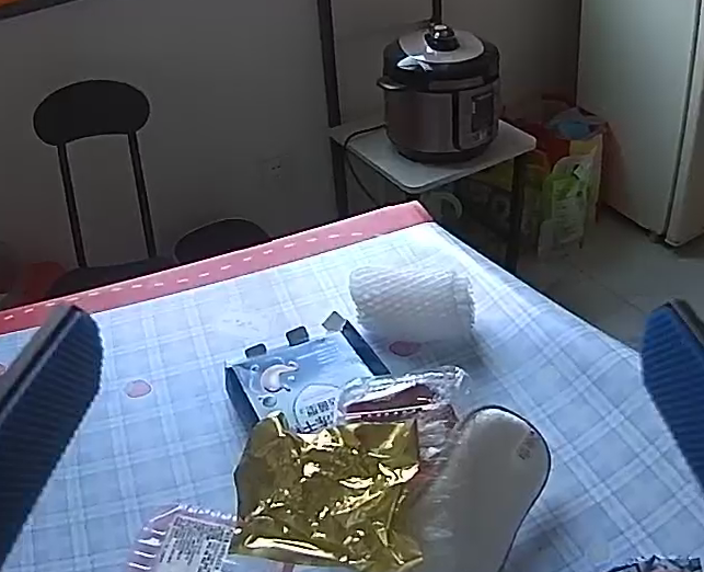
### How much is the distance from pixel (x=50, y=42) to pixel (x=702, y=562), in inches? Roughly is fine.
about 56in

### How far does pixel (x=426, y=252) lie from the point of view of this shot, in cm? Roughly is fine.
about 80cm

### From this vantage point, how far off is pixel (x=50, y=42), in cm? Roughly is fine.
about 127cm

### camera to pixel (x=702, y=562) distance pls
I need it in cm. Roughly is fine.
about 44cm

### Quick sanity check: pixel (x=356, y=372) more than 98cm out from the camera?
no

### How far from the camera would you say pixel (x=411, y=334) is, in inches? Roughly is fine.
about 26in

